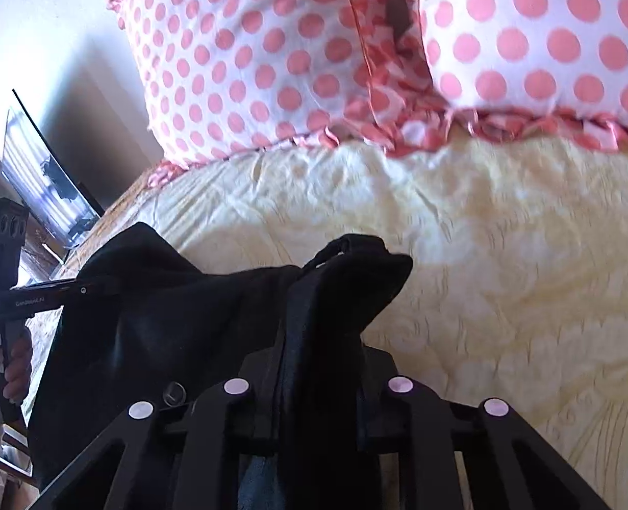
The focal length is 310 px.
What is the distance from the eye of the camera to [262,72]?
0.310 meters

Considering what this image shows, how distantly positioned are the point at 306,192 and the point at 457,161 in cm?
13.0

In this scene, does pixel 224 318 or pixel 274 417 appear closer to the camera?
pixel 274 417

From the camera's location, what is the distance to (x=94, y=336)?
0.670 ft

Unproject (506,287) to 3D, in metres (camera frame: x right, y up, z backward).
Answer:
(0.097, -0.017, -0.137)

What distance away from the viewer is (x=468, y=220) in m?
0.175

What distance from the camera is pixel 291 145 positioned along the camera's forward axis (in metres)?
0.351

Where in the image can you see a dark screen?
(44,170)

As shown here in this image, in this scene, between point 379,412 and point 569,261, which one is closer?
point 379,412

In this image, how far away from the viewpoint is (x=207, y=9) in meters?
0.289

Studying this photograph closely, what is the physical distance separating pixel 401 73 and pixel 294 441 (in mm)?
330

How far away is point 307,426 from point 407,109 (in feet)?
0.905

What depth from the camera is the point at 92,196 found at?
0.868 m

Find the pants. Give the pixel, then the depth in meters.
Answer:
(197, 312), 0.180 meters

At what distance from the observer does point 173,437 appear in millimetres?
65

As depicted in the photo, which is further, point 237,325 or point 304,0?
point 304,0

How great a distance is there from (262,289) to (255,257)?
0.069 metres

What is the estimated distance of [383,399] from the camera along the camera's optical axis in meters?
0.076

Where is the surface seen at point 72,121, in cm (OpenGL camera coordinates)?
(-83.7, 45.2, -77.5)
